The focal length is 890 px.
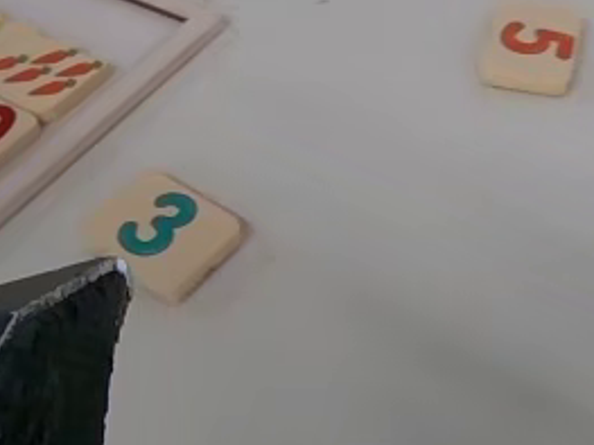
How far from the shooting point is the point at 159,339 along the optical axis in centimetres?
20.3

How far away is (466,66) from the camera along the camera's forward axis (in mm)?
251

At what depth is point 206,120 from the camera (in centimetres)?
24.9

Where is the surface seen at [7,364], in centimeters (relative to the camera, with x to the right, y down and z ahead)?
(-2.3, 1.1, 7.2)

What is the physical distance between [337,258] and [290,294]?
1.5 cm

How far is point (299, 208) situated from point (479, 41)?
0.264 ft

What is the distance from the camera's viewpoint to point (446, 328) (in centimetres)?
19.5

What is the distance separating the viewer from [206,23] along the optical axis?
10.91 inches

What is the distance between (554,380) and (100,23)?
0.597 feet

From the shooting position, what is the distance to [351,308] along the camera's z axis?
202 mm

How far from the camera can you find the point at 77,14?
0.288 m

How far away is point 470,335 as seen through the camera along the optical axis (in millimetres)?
193

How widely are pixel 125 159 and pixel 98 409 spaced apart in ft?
0.513

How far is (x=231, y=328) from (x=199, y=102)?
7.9cm

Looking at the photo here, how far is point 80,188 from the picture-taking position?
0.237 meters

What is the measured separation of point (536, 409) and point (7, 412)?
0.131 meters

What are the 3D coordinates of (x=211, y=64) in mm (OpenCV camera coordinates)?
(-25, -47, 265)

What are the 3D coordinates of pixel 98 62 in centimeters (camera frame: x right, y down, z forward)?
(-5.9, -4.7, 26.5)
